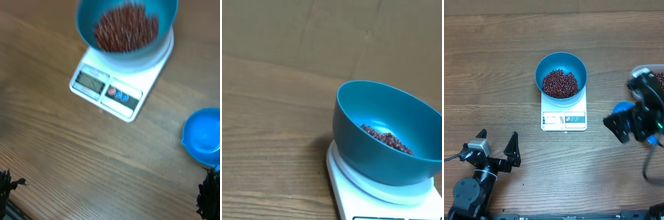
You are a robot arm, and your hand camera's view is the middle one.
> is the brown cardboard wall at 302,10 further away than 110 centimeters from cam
Nope
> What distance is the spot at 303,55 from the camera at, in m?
Roughly 0.628 meters
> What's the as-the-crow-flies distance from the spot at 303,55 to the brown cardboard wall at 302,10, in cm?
Roughly 9.9 centimeters
